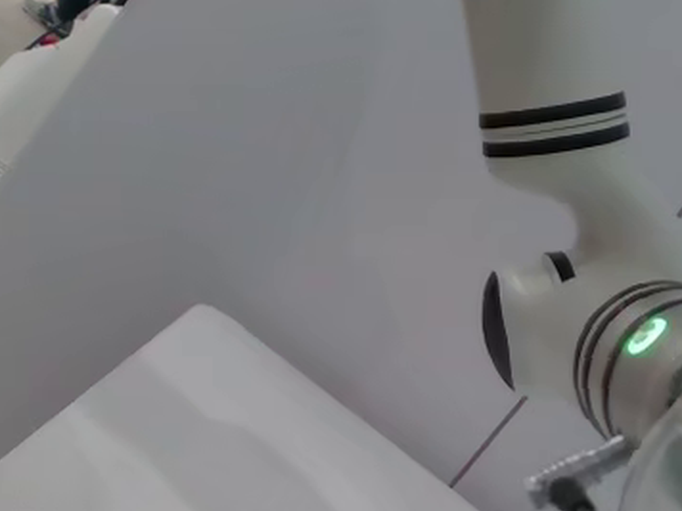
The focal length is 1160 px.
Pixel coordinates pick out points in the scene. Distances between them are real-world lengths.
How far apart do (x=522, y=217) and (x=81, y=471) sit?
0.38 metres

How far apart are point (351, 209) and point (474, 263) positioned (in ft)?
0.30

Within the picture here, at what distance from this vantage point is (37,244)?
2.731ft

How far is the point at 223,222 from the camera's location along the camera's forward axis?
0.81 metres

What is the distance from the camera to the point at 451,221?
2.601 feet

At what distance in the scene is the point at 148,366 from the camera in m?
0.64

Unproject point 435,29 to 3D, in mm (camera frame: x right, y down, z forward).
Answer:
(64, -152, 773)

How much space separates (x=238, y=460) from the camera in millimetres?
622

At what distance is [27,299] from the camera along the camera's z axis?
0.84 metres

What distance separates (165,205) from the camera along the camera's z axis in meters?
0.82

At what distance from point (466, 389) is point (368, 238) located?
126 millimetres

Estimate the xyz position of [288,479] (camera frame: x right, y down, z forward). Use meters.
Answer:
(-0.029, 0.123, 0.645)

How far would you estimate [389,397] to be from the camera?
2.688 feet

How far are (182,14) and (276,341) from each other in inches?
9.31

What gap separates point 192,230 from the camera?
816 mm

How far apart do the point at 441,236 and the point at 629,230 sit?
323 millimetres

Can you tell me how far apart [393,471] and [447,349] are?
0.10 metres

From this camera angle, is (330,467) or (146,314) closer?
(330,467)

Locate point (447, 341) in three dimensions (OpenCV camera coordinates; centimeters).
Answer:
(7.4, 6.0, 80.8)
